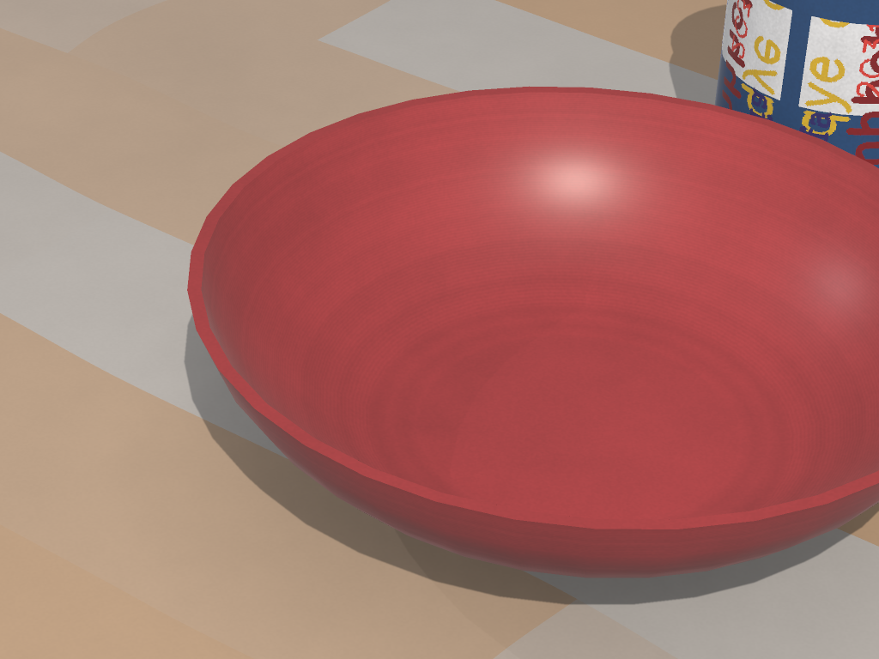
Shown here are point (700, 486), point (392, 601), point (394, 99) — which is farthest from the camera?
point (394, 99)

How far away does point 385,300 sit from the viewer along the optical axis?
0.543 m

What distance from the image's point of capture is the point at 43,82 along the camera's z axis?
65.3cm

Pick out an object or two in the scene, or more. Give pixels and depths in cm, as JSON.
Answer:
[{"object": "bowl", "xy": [560, 325], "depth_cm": 55.0}]

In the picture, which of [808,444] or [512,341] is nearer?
[808,444]

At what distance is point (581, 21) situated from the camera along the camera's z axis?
0.700m

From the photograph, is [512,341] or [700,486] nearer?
[700,486]

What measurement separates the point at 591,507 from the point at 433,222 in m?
0.100

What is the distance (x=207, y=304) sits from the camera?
483 mm

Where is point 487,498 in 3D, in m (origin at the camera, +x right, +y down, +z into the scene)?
(0.010, 0.037, 0.492)

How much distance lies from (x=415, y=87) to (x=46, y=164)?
0.113 metres

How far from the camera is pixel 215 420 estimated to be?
1.704ft

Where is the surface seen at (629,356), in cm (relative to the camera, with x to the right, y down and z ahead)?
(4.6, 0.7, 54.0)

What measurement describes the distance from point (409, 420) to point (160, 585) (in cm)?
7.6

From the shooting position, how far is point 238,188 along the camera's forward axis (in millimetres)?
519

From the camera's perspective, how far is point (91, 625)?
1.508 feet

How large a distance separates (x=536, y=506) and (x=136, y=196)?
168 mm

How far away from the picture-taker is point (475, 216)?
22.11 inches
